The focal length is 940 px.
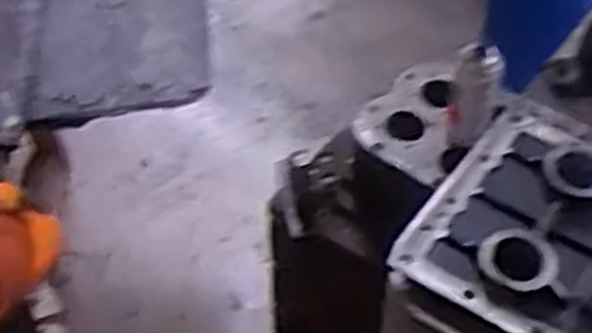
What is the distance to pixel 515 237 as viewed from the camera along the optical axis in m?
0.706

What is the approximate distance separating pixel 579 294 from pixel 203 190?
109.7 cm

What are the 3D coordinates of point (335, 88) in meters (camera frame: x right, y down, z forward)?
(0.079, -0.153, 1.861)

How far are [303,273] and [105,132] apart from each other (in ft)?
1.658

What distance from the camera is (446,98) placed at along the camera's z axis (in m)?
1.277

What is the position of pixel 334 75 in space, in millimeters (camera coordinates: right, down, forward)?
(77, -181, 1875)

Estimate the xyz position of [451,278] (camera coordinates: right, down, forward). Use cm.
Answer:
(11.7, 8.4, 70.0)

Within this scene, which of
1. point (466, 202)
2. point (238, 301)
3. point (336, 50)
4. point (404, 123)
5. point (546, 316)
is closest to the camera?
point (546, 316)

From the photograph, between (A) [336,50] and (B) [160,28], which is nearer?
(B) [160,28]

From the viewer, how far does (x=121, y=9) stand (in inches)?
54.45

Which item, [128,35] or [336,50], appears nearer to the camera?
[128,35]

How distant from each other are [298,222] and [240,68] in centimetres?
65.9

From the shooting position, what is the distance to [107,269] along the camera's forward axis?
1.622 m

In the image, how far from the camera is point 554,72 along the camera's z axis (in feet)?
2.878

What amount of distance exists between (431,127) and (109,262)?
0.662m

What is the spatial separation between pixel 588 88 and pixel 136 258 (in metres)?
0.972

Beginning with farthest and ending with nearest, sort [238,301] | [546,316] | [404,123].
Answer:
1. [238,301]
2. [404,123]
3. [546,316]

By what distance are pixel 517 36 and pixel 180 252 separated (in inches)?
27.37

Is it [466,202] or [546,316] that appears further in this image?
[466,202]

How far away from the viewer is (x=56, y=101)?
1269 mm

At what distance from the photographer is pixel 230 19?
1.992 meters

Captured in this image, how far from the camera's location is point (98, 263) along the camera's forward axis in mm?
1628

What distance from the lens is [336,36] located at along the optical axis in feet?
6.431
